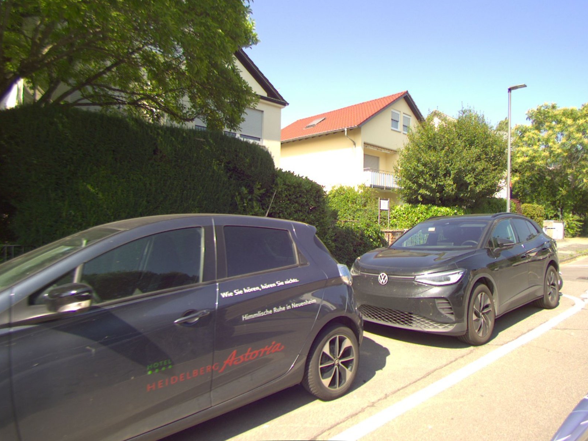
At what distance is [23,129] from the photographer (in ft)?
18.5

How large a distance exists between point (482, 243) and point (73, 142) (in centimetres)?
640

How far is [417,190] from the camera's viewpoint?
1608cm

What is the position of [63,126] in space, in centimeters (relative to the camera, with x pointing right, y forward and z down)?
(-370, 596, -146)

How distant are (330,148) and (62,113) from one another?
62.6ft

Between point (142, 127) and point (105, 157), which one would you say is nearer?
point (105, 157)

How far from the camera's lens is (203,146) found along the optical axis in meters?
7.44

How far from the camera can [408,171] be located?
16.4m

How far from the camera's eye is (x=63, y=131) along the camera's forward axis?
5.95 meters

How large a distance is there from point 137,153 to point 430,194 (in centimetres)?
1255

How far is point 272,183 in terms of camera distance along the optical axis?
27.9ft

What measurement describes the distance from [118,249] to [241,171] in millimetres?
5761

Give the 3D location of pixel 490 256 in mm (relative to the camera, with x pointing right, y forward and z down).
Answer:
(2564, 4691, 449)

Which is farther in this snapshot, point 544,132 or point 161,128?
point 544,132

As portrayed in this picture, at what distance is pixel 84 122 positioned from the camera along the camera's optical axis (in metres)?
6.16

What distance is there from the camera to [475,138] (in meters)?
15.3

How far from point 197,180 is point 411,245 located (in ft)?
13.8

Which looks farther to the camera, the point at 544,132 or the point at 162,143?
the point at 544,132

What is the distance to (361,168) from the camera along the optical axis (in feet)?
72.1

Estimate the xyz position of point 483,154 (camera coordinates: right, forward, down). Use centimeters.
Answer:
(767, 1454, -258)

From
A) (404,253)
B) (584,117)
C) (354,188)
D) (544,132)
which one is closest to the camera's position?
(404,253)

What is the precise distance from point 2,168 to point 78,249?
5040 mm

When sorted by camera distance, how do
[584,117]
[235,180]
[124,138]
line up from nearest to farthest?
[124,138] → [235,180] → [584,117]
